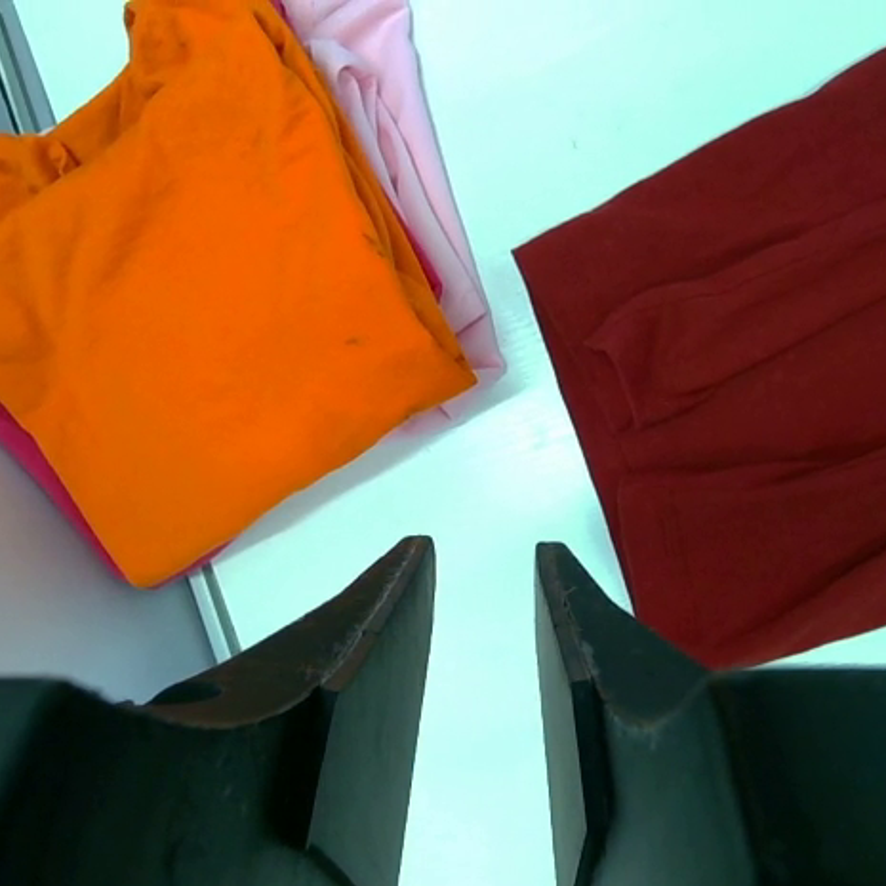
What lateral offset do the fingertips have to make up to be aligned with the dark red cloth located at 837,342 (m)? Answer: right: 0.147
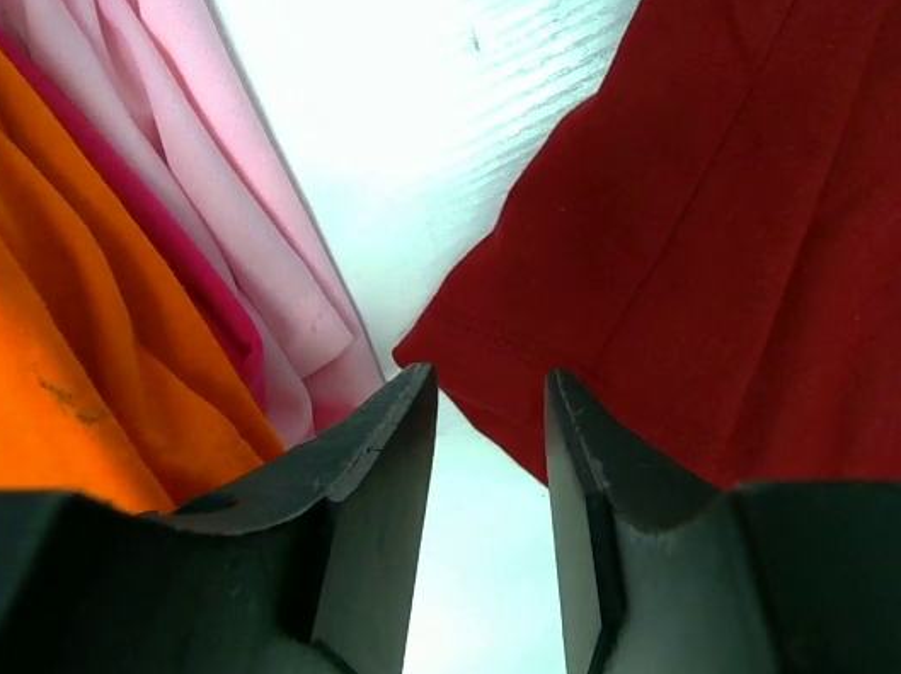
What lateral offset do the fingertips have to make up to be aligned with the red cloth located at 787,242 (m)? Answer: right: 0.073
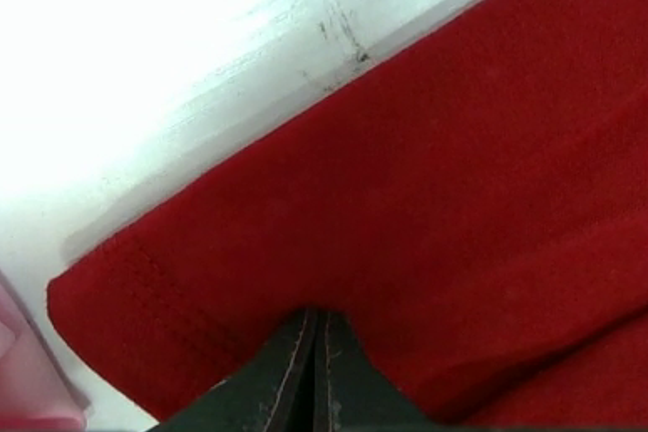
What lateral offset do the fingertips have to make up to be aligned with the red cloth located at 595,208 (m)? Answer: right: 0.059
